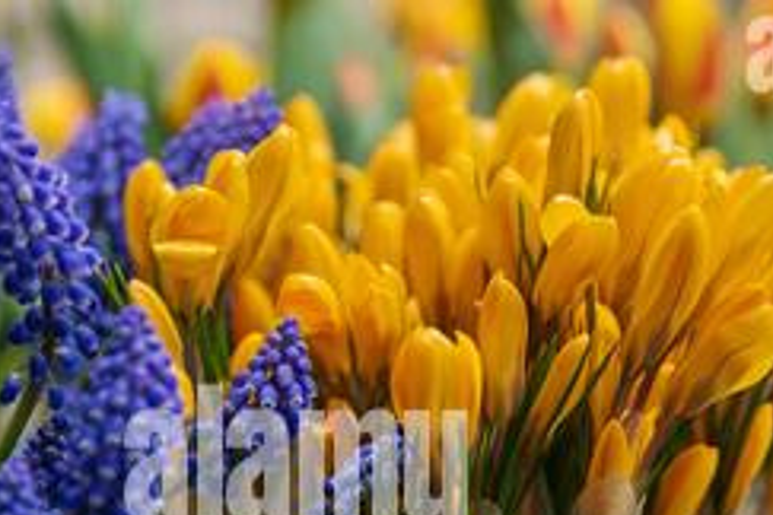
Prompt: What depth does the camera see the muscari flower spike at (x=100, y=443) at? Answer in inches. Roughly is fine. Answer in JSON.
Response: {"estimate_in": 25}

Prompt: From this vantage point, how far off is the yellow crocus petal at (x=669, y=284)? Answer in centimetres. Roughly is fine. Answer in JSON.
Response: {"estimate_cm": 69}

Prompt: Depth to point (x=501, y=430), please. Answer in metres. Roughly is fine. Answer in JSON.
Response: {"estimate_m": 0.68}

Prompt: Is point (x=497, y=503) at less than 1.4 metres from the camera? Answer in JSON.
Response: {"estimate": true}

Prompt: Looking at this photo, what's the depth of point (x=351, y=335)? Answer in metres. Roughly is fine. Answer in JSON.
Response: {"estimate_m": 0.70}

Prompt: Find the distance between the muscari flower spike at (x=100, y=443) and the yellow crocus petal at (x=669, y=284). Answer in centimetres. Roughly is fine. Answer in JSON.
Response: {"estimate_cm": 13}

